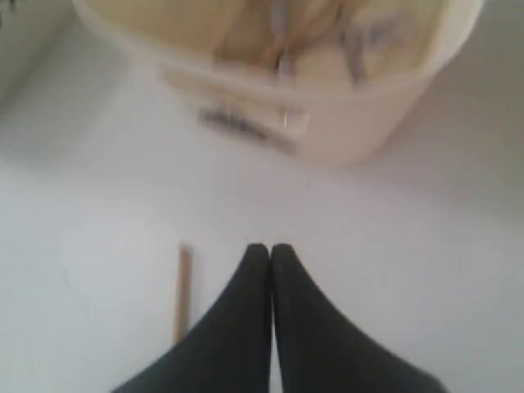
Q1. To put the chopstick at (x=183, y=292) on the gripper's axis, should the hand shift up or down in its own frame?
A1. down

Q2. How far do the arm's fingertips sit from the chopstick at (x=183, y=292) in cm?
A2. 16.5

